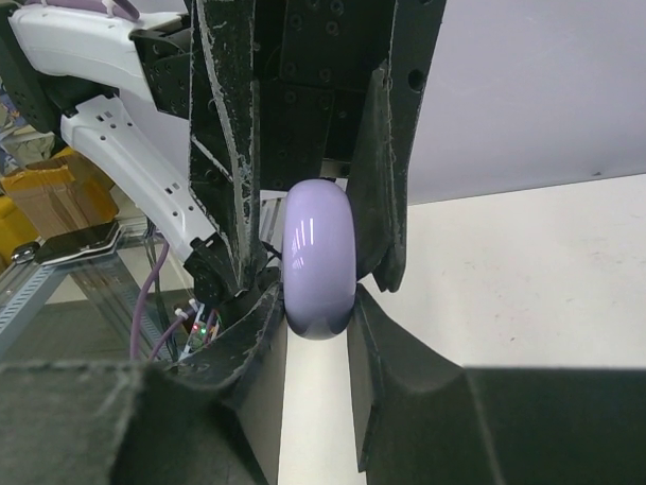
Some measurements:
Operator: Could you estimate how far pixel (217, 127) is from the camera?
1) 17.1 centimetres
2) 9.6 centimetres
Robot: 1
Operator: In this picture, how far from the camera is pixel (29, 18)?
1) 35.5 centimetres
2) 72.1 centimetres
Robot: 1
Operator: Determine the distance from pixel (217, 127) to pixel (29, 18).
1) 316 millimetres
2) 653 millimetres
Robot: 1
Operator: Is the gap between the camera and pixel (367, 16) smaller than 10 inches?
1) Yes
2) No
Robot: 1
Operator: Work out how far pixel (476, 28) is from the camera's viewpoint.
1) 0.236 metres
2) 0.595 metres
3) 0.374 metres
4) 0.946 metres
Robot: 2
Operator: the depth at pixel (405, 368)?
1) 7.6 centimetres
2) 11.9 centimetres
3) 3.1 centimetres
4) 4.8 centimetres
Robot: 1
